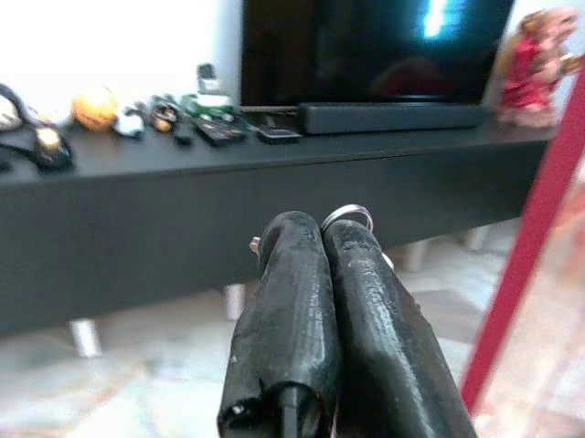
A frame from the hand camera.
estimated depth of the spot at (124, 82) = 979 millimetres
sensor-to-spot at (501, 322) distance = 264 millimetres
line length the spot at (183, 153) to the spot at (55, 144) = 240 millimetres
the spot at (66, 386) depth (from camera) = 873 millimetres
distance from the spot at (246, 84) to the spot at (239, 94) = 34 millimetres
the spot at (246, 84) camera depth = 976 millimetres
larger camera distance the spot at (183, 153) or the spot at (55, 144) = The spot at (183, 153)
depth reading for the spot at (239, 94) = 989 millimetres
